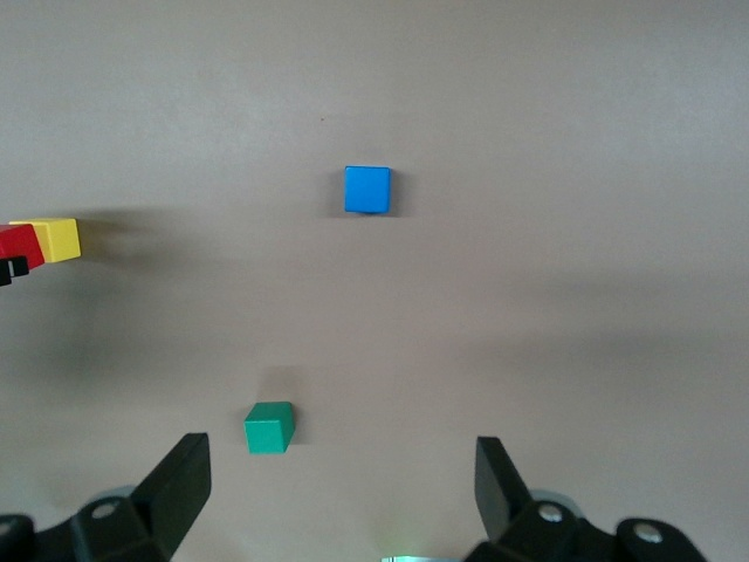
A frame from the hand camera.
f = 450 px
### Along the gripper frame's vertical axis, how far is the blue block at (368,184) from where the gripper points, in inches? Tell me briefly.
Go 5.1 in up.

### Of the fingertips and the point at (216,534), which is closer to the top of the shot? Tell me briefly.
The fingertips are nearer the top of the shot than the point at (216,534).

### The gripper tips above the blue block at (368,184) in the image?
No.

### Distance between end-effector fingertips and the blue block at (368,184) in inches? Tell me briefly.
That's about 14.8 in.

